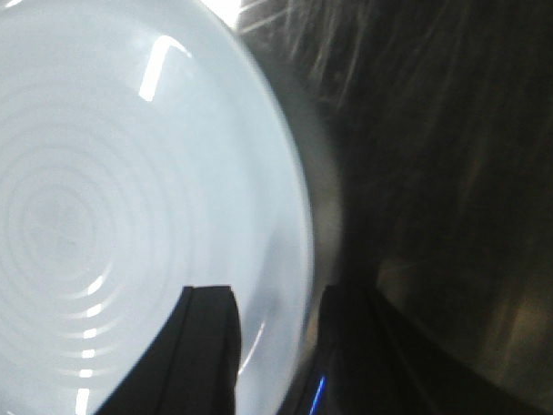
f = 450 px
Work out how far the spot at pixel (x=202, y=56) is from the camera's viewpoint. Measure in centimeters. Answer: 14.1 cm.
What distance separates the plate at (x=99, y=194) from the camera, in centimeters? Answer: 15.8 cm.
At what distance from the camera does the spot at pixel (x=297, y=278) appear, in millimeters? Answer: 139 mm.
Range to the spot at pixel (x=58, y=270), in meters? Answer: 0.167 m.
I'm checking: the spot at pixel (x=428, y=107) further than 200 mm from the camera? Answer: Nope.
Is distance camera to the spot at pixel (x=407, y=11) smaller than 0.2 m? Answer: Yep.
